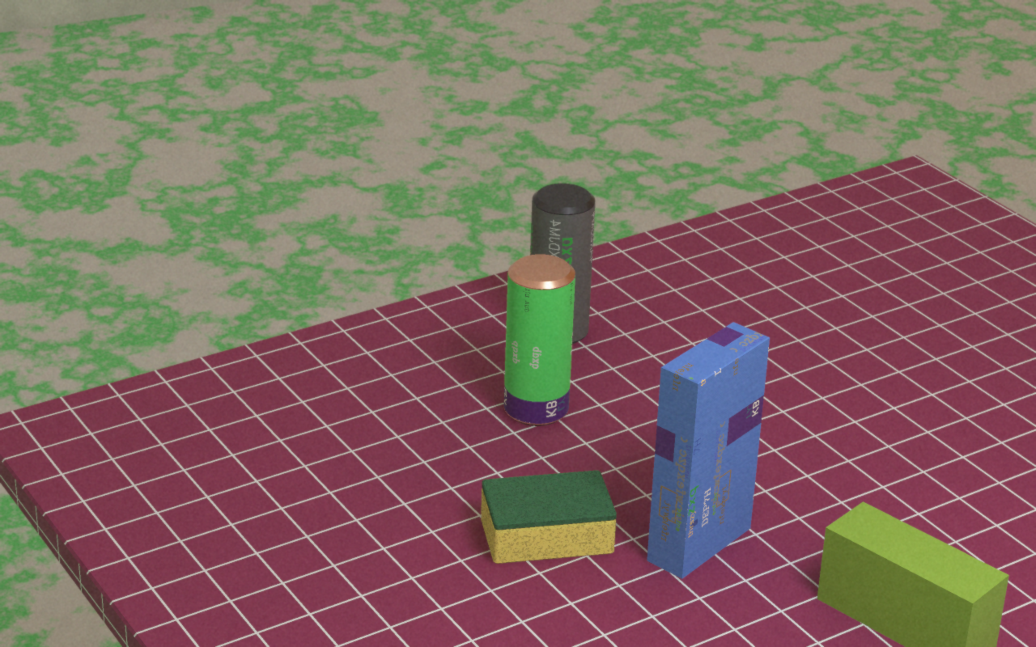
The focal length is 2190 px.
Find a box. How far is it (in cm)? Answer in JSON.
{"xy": [706, 448], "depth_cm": 156.2}
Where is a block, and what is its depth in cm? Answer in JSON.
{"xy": [909, 583], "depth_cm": 152.0}
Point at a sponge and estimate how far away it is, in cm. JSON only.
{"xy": [548, 516], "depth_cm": 160.5}
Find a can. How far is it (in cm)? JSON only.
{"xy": [539, 339], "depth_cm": 173.0}
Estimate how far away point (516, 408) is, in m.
1.770
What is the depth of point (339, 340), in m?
1.884
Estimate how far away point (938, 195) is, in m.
2.155
